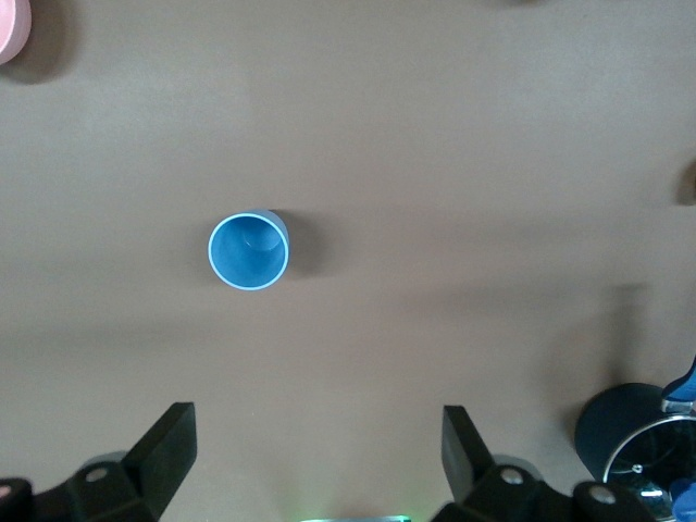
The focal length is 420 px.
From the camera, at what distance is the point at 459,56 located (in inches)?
18.32

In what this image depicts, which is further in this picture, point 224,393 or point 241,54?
point 224,393

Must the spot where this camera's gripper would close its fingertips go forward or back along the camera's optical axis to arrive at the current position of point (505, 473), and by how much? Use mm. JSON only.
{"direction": "back", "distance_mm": 59}

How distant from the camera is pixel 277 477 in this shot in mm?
618

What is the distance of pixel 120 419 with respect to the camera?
0.58 metres

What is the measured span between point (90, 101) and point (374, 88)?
321 millimetres

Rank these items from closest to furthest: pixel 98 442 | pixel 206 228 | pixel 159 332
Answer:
1. pixel 206 228
2. pixel 159 332
3. pixel 98 442

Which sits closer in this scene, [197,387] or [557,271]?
[557,271]

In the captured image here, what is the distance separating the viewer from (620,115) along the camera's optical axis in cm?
48.6

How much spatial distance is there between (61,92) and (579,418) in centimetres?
78.4

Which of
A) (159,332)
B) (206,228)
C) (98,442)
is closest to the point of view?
(206,228)

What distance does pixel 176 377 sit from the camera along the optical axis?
0.57 metres

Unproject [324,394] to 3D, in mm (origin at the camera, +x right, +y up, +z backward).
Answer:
(-36, -181, -580)

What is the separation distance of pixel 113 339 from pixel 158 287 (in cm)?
9.9

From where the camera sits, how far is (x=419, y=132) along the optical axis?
487 millimetres

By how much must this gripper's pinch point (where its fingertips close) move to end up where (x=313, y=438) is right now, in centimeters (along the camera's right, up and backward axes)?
(-4.2, -19.2, -43.6)

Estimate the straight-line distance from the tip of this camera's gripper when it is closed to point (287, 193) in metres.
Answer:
0.37

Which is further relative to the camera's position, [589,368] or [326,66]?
[589,368]

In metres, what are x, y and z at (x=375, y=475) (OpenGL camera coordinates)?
(0.037, -0.316, -0.620)

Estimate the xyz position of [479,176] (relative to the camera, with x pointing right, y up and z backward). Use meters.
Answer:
(0.153, 0.103, -0.502)

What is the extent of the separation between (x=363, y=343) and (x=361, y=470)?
207 millimetres

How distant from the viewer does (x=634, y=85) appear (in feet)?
1.57

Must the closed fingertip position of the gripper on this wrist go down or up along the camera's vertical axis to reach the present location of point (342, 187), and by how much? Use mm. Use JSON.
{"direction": "up", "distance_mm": 149}

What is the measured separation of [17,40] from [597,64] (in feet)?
2.05

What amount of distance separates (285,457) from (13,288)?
0.42 m

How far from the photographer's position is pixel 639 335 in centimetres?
56.5

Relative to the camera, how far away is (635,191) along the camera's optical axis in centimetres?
51.1
